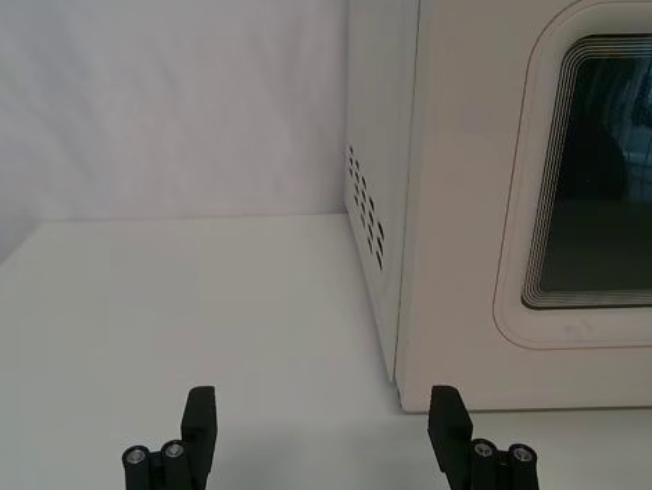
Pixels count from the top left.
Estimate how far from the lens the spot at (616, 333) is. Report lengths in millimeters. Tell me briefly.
The spot at (616, 333) lies at roughly 276 mm from the camera.

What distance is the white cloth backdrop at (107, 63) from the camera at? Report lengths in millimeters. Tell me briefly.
The camera is separated from the white cloth backdrop at (107, 63) by 465 mm.

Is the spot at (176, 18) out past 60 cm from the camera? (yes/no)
no

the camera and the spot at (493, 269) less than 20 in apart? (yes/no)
yes

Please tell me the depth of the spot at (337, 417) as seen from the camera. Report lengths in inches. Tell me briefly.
The range from the camera to the spot at (337, 417) is 12.1 in.

